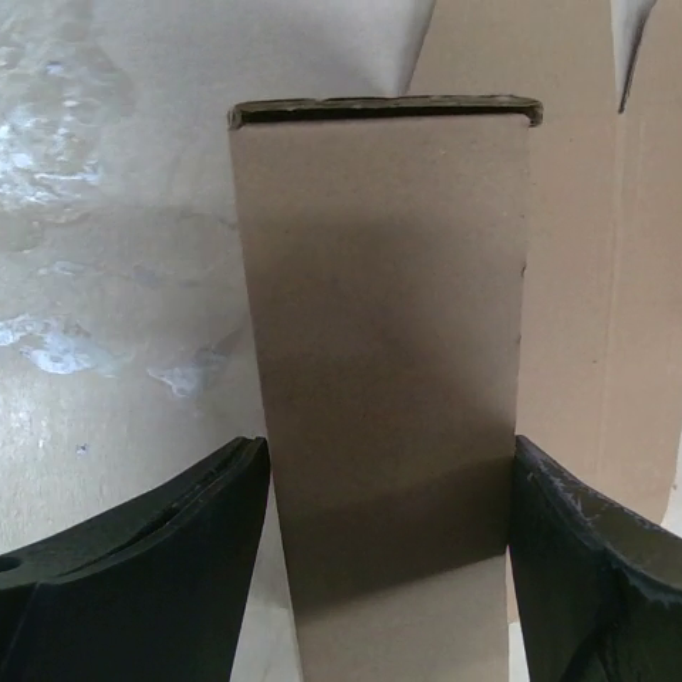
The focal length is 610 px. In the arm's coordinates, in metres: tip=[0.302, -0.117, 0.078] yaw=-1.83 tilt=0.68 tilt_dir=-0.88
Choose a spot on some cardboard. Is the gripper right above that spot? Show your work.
Cardboard: pixel (381, 183)
Where the gripper would land: (382, 450)
Gap right in the picture ~ -0.010 m
Gap up in the picture ~ 0.064 m
Picture right, in the arm's axes = (cos(yaw), sin(yaw)) = (cos(-1.83), sin(-1.83)) = (-0.256, -0.967)
Picture up, in the arm's axes = (-sin(yaw), cos(yaw)) = (0.967, -0.256)
Move = gap right * picture right + gap up * picture up = -0.010 * (-0.256, -0.967) + 0.064 * (0.967, -0.256) = (0.064, -0.007) m
New position = tip + move = (0.302, -0.117) + (0.064, -0.007) = (0.366, -0.124) m
Distance to move = sqrt(0.064**2 + (-0.007)**2) = 0.064 m
Lined up (within 0.02 m)? 0.064 >= 0.02, so no
